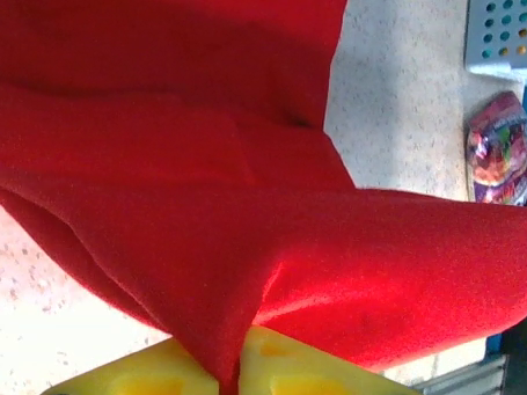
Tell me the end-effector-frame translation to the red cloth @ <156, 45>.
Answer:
0.040 metres to the left, 0.029 metres up and 0.183 metres forward
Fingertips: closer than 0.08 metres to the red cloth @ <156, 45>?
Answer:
no
